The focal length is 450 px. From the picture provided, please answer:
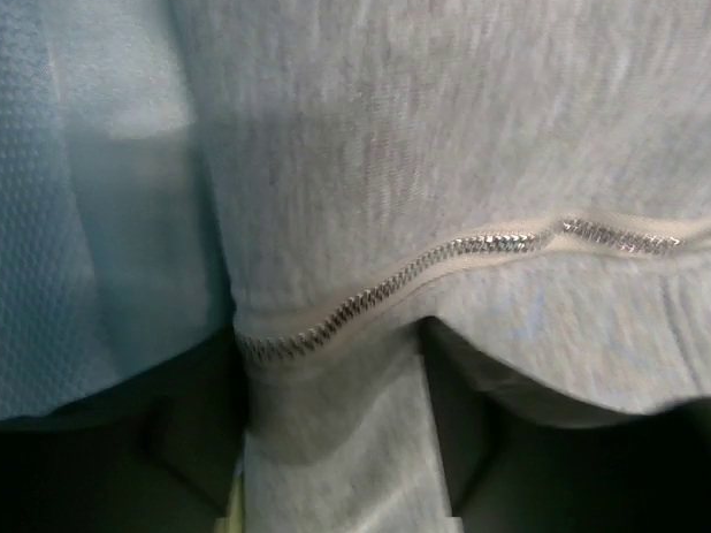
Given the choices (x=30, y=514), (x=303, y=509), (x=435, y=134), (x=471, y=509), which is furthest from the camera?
(x=303, y=509)

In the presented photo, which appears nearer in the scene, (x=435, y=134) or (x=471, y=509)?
(x=471, y=509)

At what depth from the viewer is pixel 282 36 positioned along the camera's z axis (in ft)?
0.322

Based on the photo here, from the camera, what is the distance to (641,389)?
0.489 ft

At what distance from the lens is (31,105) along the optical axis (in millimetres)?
115

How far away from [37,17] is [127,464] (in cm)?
11.2

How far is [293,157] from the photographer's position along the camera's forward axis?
0.353 ft

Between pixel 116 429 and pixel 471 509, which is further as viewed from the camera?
pixel 471 509

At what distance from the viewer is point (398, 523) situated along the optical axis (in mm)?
156

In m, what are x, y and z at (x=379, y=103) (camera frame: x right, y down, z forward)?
(0.005, -0.038, 0.105)

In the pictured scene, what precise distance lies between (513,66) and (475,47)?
0.011 meters

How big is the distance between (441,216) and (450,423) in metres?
0.054

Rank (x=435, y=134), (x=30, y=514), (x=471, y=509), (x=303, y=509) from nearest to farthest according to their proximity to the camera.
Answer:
(x=30, y=514)
(x=471, y=509)
(x=435, y=134)
(x=303, y=509)

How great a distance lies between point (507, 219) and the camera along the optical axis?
0.427 ft

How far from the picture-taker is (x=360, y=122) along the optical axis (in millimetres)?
106

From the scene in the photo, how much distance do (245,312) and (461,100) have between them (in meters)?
0.076

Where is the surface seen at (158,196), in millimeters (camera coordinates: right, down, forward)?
(-55, -20, 126)

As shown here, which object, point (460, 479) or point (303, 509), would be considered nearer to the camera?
point (460, 479)

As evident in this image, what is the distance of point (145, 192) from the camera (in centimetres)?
12.5

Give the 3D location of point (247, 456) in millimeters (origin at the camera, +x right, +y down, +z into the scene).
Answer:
(-32, 57, 133)

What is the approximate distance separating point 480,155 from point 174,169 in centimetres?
8.3

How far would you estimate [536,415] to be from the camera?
6.7 cm
